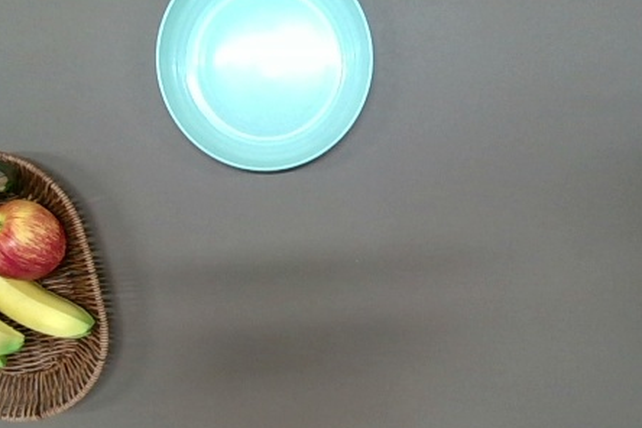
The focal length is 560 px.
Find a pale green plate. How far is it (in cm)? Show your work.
Pixel: (263, 57)
Endpoints: (156, 59), (372, 59)
Size in the image = 372 - 156 = 216 px
True size ≈ 19.7 cm
Distance from the camera = focal length · true size / size in the image = 560 · 19.7 / 216 = 51.1 cm
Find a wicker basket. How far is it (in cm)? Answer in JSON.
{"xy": [41, 389], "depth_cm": 57.7}
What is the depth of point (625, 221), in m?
0.549
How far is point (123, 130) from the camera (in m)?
0.545
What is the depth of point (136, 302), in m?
0.578
